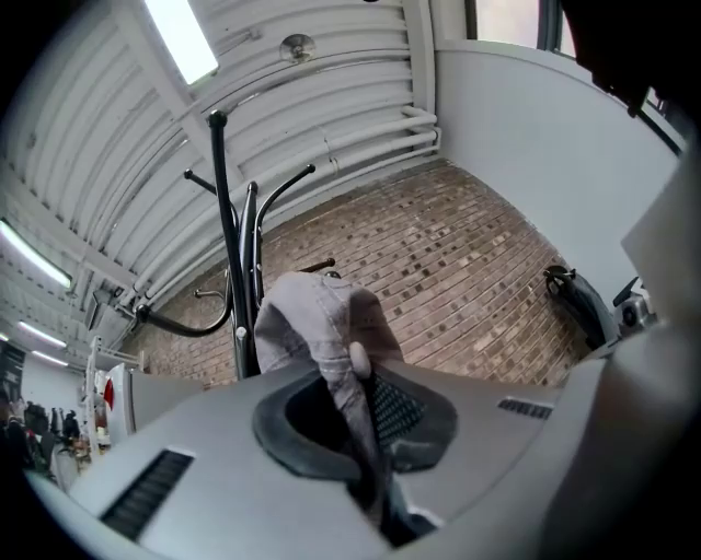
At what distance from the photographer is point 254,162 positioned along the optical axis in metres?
1.13

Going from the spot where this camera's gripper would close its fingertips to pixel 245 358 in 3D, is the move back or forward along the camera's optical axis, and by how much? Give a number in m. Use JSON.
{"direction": "forward", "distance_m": 0.042}

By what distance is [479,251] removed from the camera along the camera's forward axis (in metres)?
0.85

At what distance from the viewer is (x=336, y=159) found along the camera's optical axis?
1.11 meters

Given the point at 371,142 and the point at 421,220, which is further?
the point at 371,142

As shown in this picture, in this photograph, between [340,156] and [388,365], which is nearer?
[388,365]

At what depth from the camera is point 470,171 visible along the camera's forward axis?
1.17 m

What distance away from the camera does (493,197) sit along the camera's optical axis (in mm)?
1015

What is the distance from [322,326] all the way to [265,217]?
139.9 cm

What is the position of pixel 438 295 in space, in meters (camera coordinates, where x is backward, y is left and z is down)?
(-0.801, -0.473, 0.097)

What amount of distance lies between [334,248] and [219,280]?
1051 mm

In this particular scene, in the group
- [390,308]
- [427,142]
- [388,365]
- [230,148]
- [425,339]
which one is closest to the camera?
[388,365]

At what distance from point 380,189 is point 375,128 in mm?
485

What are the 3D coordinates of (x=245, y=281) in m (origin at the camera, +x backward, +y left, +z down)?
(-0.203, 0.138, 0.006)

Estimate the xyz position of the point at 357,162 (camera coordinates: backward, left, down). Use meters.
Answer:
(-1.141, -0.073, -0.902)

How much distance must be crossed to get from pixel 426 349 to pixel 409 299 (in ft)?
0.87

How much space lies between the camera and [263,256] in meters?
1.21

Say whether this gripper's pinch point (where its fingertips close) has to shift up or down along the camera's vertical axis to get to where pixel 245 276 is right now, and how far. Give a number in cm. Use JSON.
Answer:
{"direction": "up", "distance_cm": 5.5}

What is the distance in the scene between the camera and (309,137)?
1.15 meters

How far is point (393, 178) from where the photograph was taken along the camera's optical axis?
4.308ft

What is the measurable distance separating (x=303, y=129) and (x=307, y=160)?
1.357ft

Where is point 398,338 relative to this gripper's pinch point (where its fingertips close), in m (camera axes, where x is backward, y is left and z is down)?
(-0.644, -0.233, 0.243)

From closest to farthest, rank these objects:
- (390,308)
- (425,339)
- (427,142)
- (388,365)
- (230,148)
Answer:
(388,365) → (425,339) → (390,308) → (230,148) → (427,142)

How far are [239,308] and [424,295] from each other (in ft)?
2.74

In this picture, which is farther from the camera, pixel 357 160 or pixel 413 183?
pixel 413 183

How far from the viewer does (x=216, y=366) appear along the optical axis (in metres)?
0.87

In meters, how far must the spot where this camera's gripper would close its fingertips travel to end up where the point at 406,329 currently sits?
0.74
